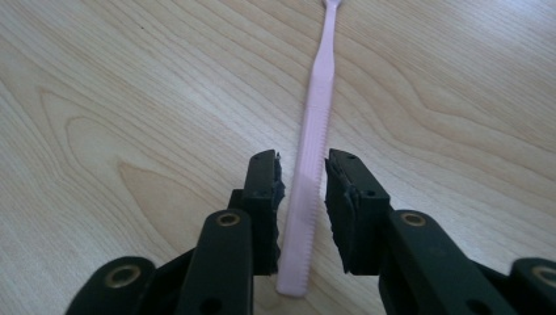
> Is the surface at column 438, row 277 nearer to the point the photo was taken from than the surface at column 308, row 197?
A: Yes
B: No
A
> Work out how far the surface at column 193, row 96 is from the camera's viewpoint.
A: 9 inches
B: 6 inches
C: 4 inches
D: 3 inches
B
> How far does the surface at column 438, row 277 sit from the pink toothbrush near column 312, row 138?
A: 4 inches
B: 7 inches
A
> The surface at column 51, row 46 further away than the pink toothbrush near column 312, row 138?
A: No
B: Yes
B
